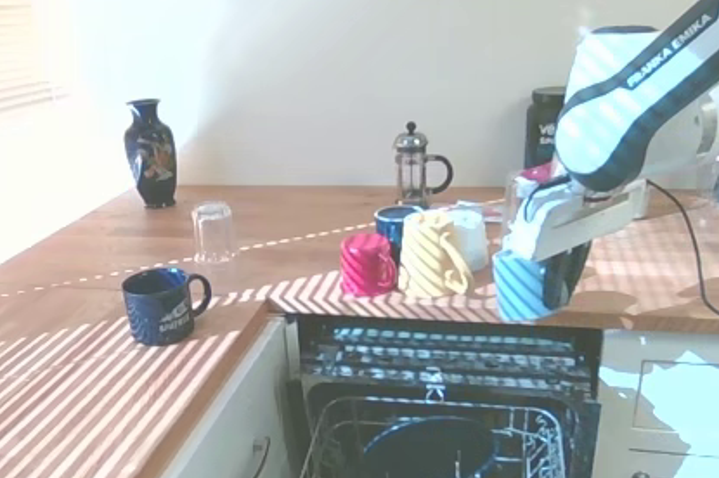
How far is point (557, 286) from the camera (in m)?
0.88
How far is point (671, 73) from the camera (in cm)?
56.4
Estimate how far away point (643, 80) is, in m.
0.58
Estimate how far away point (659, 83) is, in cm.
57.4
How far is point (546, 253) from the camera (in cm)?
80.6
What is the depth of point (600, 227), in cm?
84.4
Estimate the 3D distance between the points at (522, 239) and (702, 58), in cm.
29.0
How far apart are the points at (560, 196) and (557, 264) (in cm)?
11.2
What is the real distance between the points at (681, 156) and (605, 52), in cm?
13.5
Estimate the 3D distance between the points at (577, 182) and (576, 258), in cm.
22.4
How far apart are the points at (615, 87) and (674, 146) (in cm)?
8.9
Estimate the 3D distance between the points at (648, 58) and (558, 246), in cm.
27.9
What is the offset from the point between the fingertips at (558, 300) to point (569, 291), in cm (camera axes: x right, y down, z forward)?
0.8, -1.2, -1.6
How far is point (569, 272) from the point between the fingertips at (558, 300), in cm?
5.3
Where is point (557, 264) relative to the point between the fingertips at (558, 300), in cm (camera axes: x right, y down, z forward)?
-1.8, -4.7, -4.3
